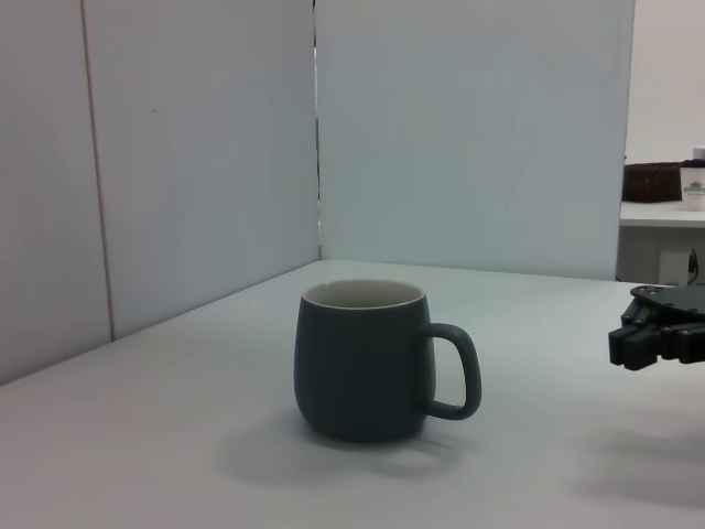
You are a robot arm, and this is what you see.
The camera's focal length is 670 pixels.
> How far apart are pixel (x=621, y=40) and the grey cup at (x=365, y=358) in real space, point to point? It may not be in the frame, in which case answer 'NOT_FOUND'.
550 millimeters.
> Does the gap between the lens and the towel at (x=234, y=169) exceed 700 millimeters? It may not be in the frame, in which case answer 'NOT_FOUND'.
NOT_FOUND
